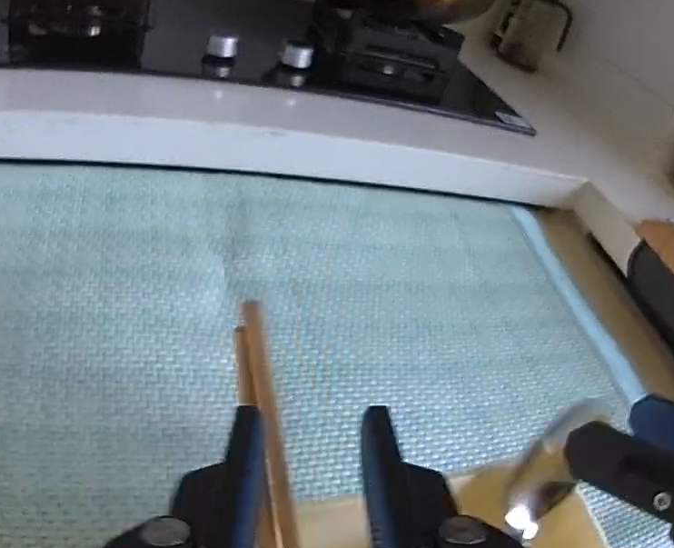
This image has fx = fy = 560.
**Question:** Does the spot at pixel (510,292) sit beyond the 85 cm mark from the camera? Return JSON.
**Answer:** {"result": false}

**Question:** What's the depth of the spot at pixel (74,426) in this frame? Use centimeters. Return JSON.
**Answer:** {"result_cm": 29.5}

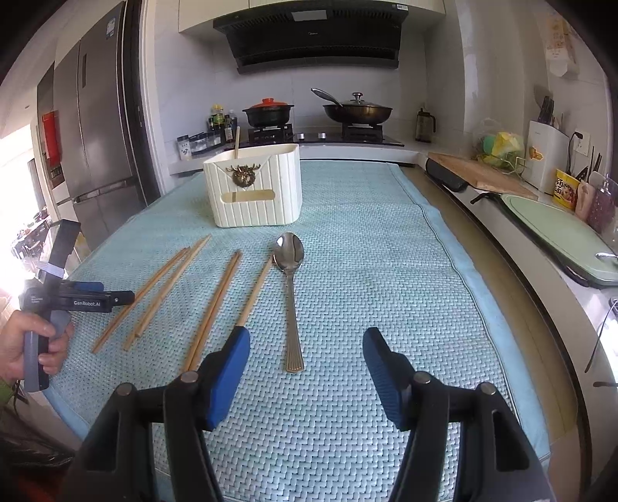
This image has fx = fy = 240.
**Question:** Does the spot at pixel (341,213) sit beyond the 100 cm mark from the camera? Return JSON.
**Answer:** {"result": false}

**Question:** What's the depth of the spot at pixel (350,171) in this frame? Use centimeters. Return JSON.
**Answer:** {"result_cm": 68.4}

